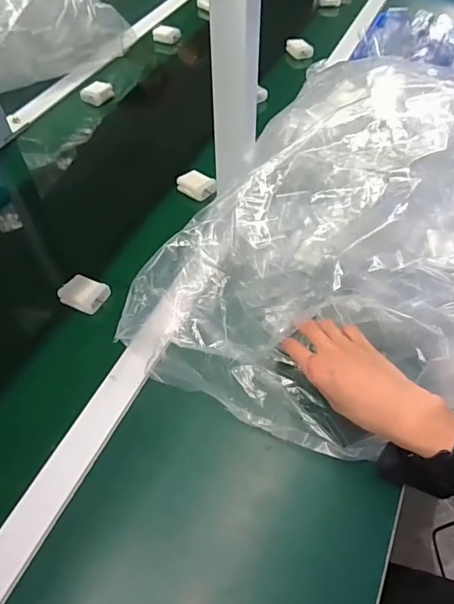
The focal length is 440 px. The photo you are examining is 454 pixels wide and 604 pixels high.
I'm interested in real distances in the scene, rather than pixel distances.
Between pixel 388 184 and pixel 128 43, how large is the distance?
2.404ft

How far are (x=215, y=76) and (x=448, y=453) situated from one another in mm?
451

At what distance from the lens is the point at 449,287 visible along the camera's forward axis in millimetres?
439

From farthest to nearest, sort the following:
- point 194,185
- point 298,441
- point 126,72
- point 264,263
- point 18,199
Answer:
point 126,72 → point 18,199 → point 194,185 → point 264,263 → point 298,441

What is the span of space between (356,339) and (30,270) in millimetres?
798

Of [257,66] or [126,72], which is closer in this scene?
[257,66]

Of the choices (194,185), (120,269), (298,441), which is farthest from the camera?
(194,185)

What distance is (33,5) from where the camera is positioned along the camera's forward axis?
2.823ft

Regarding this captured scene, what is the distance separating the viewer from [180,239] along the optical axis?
51.2 centimetres

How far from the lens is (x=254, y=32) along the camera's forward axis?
485mm

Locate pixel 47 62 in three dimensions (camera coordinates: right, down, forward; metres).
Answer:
(-0.325, -0.432, 0.884)

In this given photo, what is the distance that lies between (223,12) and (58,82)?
0.566 metres

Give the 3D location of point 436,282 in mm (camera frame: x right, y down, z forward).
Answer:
(217, -18, 445)

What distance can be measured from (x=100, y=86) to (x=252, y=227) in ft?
1.763

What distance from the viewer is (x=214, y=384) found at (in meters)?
0.476

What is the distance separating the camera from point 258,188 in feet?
1.728

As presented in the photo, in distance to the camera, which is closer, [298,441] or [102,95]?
[298,441]

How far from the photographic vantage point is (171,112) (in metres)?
1.802

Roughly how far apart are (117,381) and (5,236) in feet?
1.980

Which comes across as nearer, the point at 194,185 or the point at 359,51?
the point at 194,185

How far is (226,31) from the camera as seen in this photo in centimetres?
47.1

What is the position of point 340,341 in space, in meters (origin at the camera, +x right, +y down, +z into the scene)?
(0.119, 0.043, 0.447)

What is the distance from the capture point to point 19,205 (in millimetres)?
860
